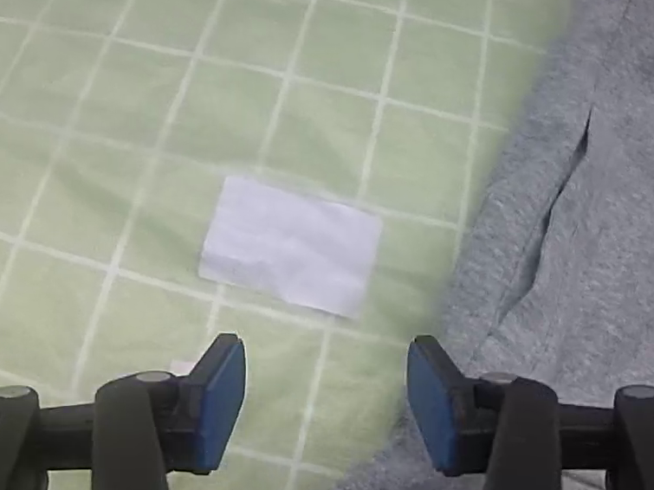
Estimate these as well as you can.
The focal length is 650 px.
### wondering how long the white paper slip near (291, 244) is
Don't guess: give n/a if it isn't shown.
Maybe 2.3 inches.

### Find a green grid mat and give the pixel. Don't guess: give n/a if it isn't shown.
(169, 52)

